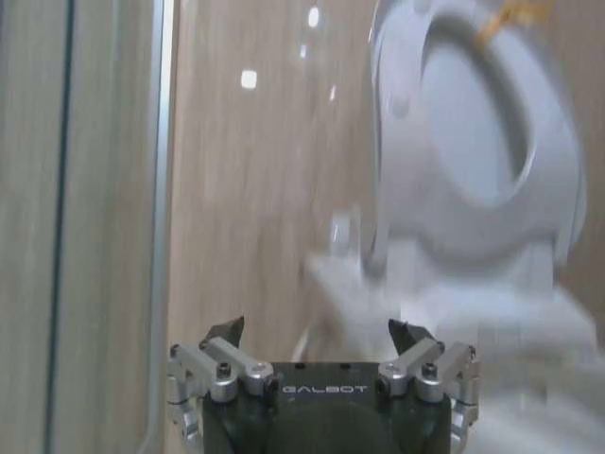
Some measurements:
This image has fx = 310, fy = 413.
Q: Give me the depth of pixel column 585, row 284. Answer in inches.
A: Maybe 33.4 inches.
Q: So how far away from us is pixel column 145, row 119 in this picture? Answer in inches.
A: Somewhere near 29.7 inches.
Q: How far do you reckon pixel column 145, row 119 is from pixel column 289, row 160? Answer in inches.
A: Somewhere around 14.5 inches.
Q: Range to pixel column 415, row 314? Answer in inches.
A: It's 19.6 inches away.
